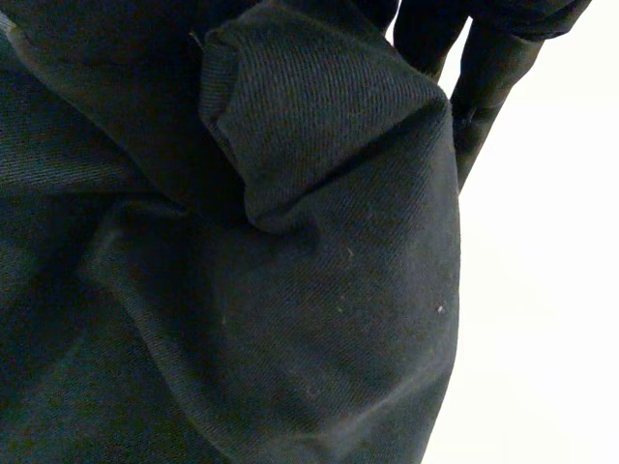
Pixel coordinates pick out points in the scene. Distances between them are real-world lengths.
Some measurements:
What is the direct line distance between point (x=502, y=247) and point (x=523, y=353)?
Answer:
Approximately 13.2 cm.
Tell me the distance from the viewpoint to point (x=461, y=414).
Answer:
Looks like 40.3 cm.
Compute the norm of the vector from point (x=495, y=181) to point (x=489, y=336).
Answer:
roughly 22.5 cm
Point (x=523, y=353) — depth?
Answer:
Roughly 43.3 cm.
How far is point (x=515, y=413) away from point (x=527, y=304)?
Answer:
They're about 12.8 cm apart.
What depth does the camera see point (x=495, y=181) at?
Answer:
About 54.1 cm.
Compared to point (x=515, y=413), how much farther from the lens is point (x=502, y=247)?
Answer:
Depth difference is 8.8 cm.
